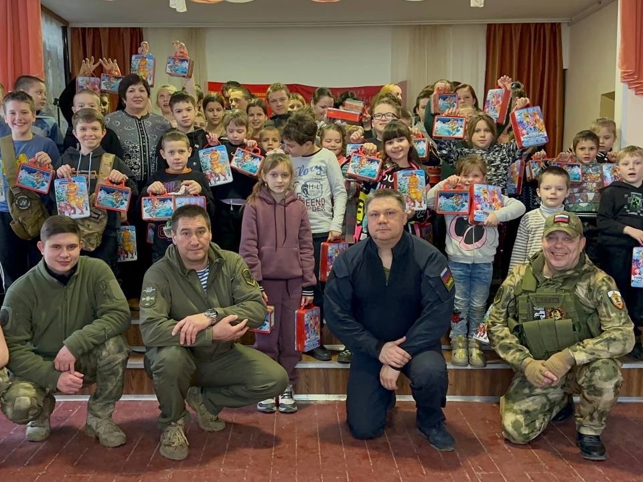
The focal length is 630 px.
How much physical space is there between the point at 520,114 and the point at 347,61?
5.21m

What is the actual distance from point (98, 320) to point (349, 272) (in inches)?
47.9

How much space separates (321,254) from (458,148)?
125cm

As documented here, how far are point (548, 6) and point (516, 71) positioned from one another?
107 cm

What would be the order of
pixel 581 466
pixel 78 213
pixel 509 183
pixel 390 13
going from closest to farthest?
1. pixel 581 466
2. pixel 78 213
3. pixel 509 183
4. pixel 390 13

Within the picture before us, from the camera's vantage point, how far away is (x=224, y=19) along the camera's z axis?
8156 mm

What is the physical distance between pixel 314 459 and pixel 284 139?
74.4 inches

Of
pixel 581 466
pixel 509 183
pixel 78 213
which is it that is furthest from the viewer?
pixel 509 183

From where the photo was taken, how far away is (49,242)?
9.31 ft

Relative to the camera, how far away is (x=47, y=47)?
7.58m

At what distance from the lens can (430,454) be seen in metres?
2.87

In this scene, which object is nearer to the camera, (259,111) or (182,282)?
(182,282)

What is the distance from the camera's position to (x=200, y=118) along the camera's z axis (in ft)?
15.1

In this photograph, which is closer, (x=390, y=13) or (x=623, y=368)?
(x=623, y=368)

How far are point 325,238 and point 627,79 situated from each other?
255 cm

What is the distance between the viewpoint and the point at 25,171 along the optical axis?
136 inches

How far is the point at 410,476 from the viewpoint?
2.65m

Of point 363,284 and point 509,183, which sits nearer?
point 363,284

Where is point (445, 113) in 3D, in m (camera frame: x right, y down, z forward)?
(0.84, -0.86, 4.31)

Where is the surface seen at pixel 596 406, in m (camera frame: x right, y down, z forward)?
(1.22, 0.74, 2.88)

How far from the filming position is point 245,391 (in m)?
3.02

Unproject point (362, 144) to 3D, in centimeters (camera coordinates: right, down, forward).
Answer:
(25, -60, 389)

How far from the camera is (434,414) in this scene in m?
2.97
